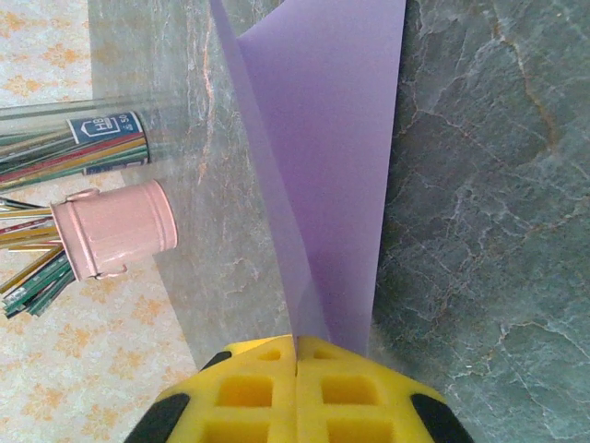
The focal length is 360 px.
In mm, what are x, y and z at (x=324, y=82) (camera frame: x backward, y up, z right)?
(-146, 55, 11)

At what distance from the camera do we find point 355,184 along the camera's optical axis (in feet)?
0.494

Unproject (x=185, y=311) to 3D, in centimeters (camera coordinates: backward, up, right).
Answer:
(-54.1, -14.0, -17.0)

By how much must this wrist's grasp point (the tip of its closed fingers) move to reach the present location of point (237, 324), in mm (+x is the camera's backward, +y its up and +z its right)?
(-263, -70, -61)

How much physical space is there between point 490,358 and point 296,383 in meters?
0.095

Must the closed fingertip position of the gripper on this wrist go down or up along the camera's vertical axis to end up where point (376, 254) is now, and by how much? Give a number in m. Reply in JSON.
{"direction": "up", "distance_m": 0.020}

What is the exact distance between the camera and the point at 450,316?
0.138 m

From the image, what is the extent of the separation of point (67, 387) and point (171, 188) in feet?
1.380

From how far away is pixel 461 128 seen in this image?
0.113 m

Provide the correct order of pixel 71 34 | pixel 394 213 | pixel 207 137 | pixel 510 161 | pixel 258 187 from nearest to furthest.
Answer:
pixel 510 161 < pixel 394 213 < pixel 258 187 < pixel 207 137 < pixel 71 34

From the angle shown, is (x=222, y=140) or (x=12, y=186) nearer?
(x=222, y=140)

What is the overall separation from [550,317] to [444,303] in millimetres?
37

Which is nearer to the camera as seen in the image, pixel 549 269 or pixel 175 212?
pixel 549 269

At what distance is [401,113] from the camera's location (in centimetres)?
12.9

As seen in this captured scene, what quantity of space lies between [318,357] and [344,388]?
0.011 meters

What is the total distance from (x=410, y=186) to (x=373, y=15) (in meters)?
0.061

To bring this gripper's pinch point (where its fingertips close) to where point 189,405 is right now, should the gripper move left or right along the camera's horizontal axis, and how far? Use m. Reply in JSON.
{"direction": "left", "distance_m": 0.019}

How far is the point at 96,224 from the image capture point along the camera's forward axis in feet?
1.263

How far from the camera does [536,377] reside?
4.60 inches

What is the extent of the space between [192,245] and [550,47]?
0.370m

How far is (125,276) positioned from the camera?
654 millimetres

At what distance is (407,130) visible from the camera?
129 mm

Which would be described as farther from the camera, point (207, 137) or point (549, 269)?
point (207, 137)

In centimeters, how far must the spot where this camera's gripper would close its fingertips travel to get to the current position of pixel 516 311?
7.4

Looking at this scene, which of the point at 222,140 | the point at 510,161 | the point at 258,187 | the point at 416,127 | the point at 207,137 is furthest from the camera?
the point at 207,137

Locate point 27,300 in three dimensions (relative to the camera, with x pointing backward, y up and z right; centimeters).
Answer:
(-35.0, -8.0, -26.6)

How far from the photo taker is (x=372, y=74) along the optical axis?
0.130 metres
